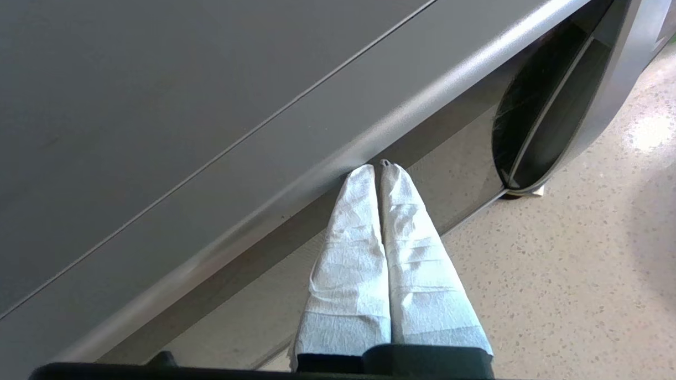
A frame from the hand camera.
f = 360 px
Say which is nearer to the lens: point x=197, y=128 or point x=649, y=164.
Answer: point x=197, y=128
please estimate depth for point x=656, y=95
Use cm.
Answer: 38.9
Camera distance of point x=573, y=222? Use cm.
Answer: 36.0
What depth would a depth sensor at the camera report for point x=602, y=244? Use cm.
Answer: 34.7
Work out how far point x=504, y=209 is from the camera's viewpoint. Use cm.
Answer: 38.0
I want to know how far point x=541, y=199 is from the camera. Use cm.
Answer: 37.5
Tell me how far it is between point x=649, y=164 and point x=573, y=222. Use cm.
Answer: 10.3
